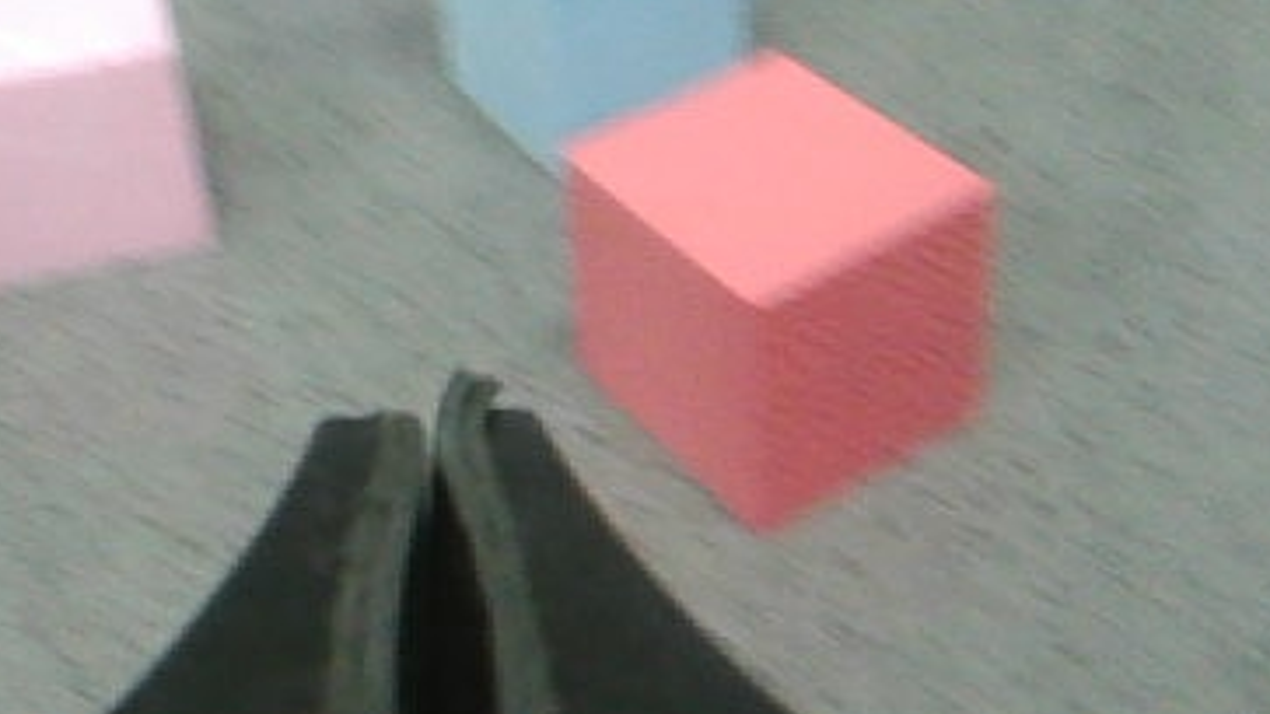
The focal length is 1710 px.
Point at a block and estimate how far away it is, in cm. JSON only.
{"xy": [781, 257], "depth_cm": 31.9}
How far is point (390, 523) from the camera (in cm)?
9.8
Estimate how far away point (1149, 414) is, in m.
0.361
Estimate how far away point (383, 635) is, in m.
0.086
